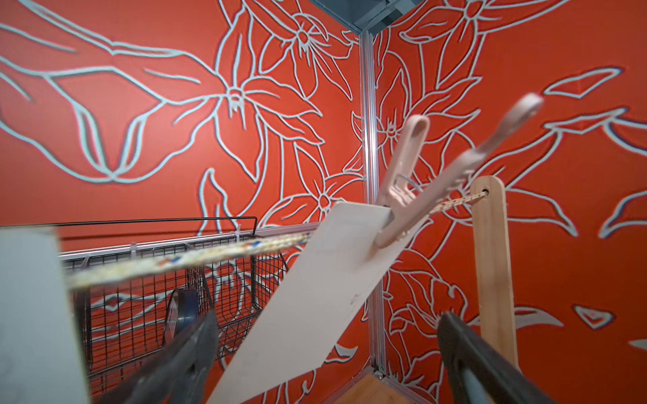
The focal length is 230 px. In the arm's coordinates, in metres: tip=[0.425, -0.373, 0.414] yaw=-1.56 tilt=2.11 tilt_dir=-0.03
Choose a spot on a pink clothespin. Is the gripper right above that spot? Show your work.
Pink clothespin: pixel (409, 206)
Spot straight below the gripper: (327, 323)
Error right in the picture ≈ 0.040 m
Error up in the picture ≈ 0.003 m
Picture right, in the arm's axes = (cos(yaw), sin(yaw)) = (cos(-1.56), sin(-1.56)) = (0.011, -1.000)
Picture up, in the arm's axes = (-sin(yaw), cos(yaw)) = (1.000, 0.011)
Move = error right · picture right + error up · picture up = 0.040 · (0.011, -1.000) + 0.003 · (1.000, 0.011) = (0.003, -0.040) m
Target = tip + move = (0.425, -0.373) + (0.003, -0.040) = (0.428, -0.413) m
Length of the move = √(0.003² + (-0.040)²) = 0.040 m
Lined up (within 0.02 m)? 0.040 ≥ 0.02, so no
